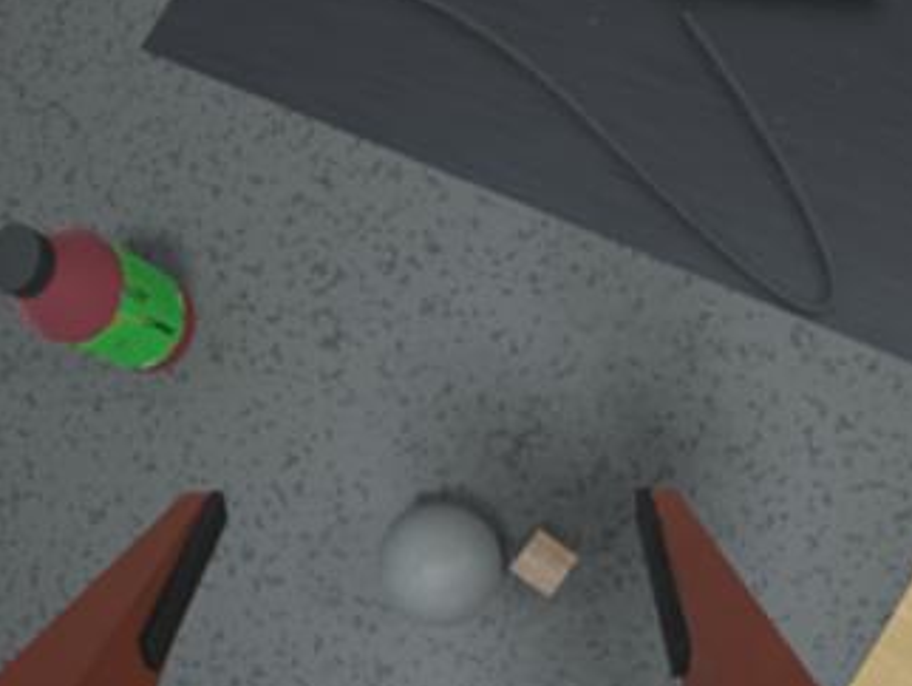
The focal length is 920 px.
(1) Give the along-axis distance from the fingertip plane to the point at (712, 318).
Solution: 28.5 cm.
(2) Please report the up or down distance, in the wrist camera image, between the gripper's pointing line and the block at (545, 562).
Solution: Down by 17.0 cm.
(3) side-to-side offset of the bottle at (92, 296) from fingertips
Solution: Left by 16.7 cm.
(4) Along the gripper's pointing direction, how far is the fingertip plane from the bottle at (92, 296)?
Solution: 22.2 cm.
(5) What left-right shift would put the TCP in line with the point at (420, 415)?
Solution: Left by 2.8 cm.
